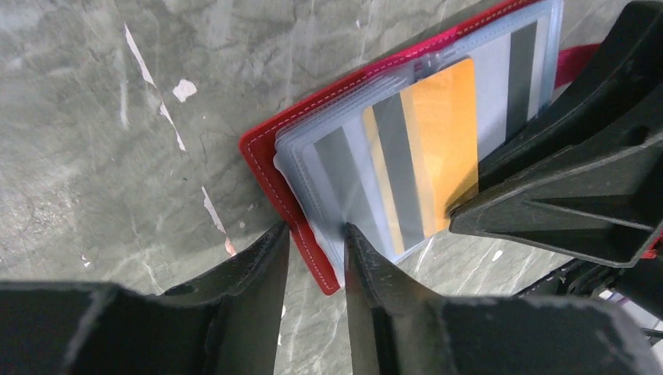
**Question:** Estimate how far from the lens the spot at (542, 53) is. In cm, please. Answer in JSON.
**Answer:** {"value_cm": 15}

**Question:** How much distance separates the camera from the spot at (186, 76), in cm? Answer in JSON.
**Answer:** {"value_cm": 11}

**Question:** If I'm looking through this camera, how far away is the spot at (101, 143), in cm? Answer in JSON.
**Answer:** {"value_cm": 11}

**Question:** What's the depth to the spot at (641, 92), in cm? Answer in JSON.
**Answer:** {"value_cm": 15}

**Question:** What's the camera depth reading for the spot at (95, 346), in cm? Answer in JSON.
**Answer:** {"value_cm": 3}

**Question:** Estimate depth: the spot at (490, 281). In cm, please. Answer in JSON.
**Answer:** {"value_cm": 28}

**Question:** Tell me the distance from the camera to the spot at (309, 84). In cm, please. Answer in JSON.
**Answer:** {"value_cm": 13}

